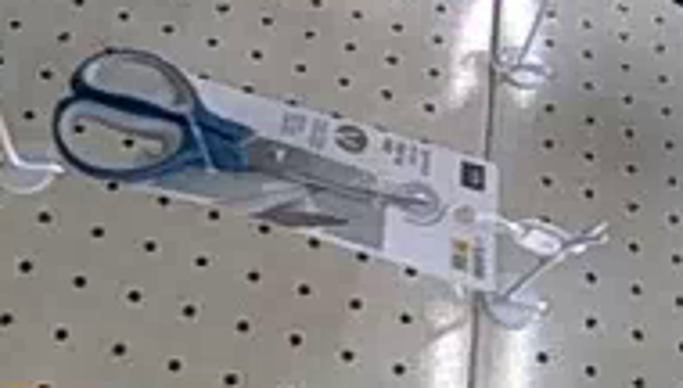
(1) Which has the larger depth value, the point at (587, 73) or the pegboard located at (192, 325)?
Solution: The point at (587, 73)
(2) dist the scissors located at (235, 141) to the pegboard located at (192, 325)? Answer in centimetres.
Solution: 10.8 cm
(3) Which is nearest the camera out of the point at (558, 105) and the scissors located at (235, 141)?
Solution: The scissors located at (235, 141)
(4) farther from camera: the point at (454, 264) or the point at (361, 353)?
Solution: The point at (361, 353)
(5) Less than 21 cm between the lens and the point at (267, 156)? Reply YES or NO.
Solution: NO
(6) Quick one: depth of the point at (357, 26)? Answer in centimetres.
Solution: 52.4 cm
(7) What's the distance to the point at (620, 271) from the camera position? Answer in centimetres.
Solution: 49.6 cm
